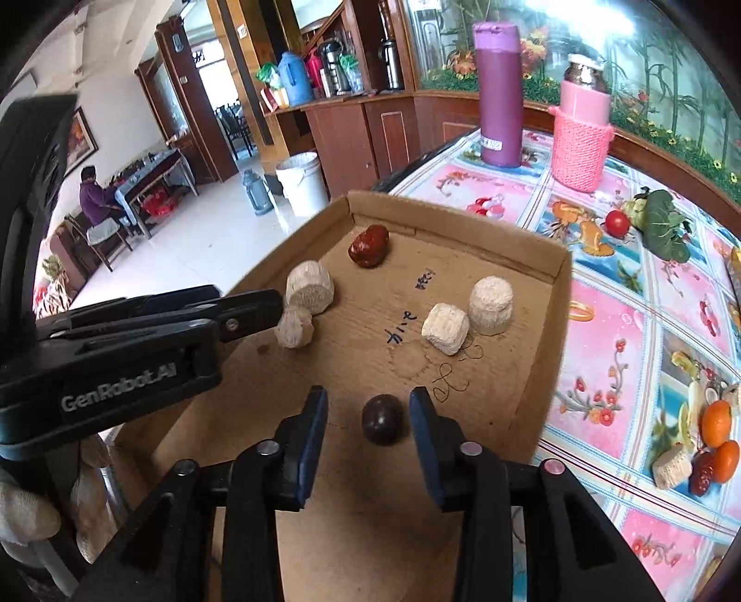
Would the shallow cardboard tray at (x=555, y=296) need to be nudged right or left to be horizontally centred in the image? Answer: left
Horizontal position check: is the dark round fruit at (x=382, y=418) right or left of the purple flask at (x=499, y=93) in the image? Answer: left
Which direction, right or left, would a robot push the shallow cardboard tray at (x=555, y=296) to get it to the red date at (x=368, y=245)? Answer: left
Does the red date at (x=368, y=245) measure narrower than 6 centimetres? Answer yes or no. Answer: yes
